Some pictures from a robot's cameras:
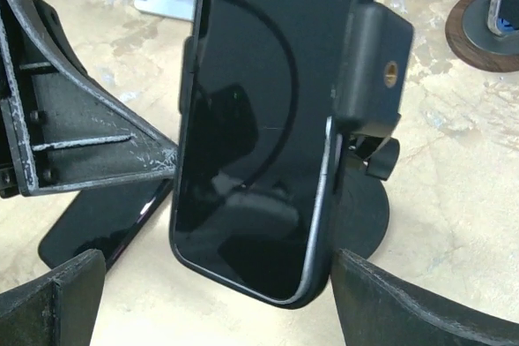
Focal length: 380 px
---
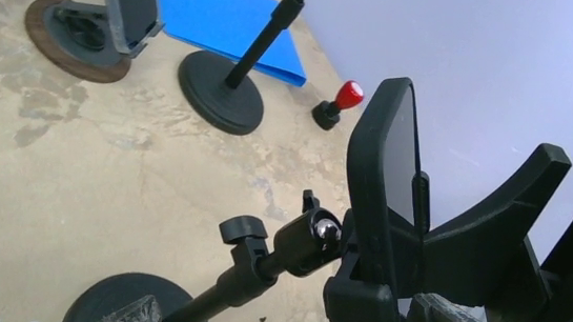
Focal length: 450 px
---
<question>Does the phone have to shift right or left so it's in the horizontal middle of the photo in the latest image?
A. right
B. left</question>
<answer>A.</answer>
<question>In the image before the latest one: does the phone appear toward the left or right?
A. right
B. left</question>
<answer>B.</answer>
